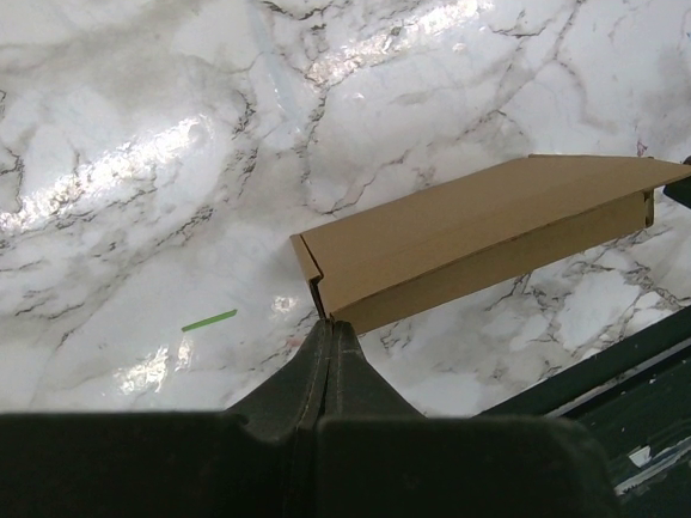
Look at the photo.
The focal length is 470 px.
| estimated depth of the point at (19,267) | 8.4 inches |
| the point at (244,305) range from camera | 9.3 inches |
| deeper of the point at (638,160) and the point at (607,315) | The point at (607,315) |
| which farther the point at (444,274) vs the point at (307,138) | The point at (307,138) |
